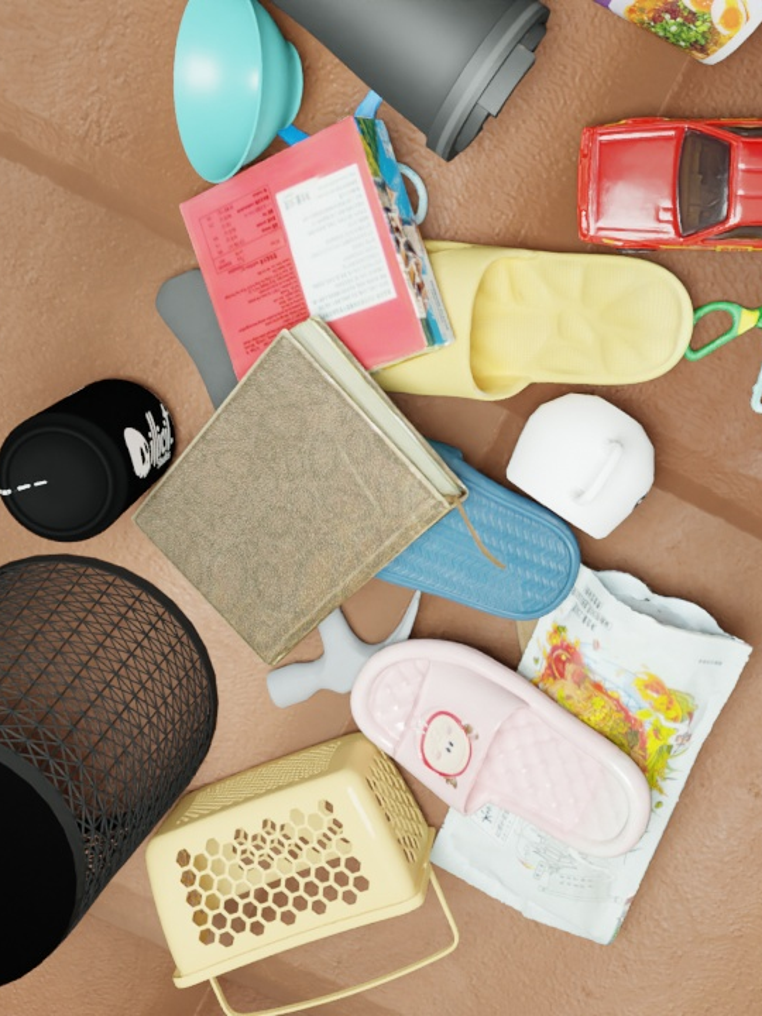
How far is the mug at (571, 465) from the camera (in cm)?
82.4
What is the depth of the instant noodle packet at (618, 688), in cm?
89.4
